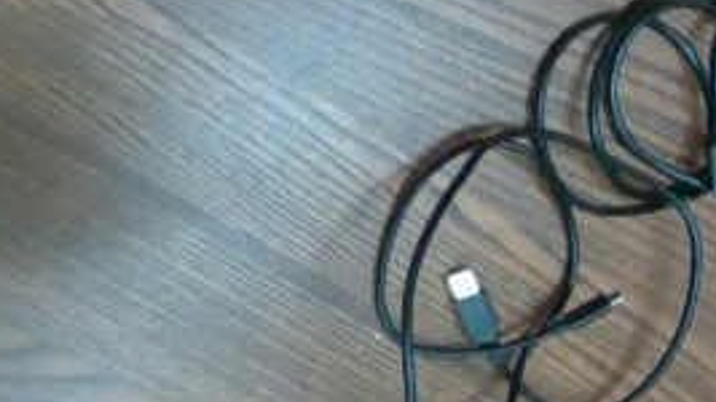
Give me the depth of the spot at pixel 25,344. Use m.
0.391 m
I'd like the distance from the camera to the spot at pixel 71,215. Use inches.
15.3 in
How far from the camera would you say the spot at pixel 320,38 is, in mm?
411 mm
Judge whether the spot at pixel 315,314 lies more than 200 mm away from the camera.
Yes
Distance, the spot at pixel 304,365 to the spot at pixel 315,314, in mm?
26 mm
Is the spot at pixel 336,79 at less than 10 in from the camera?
No
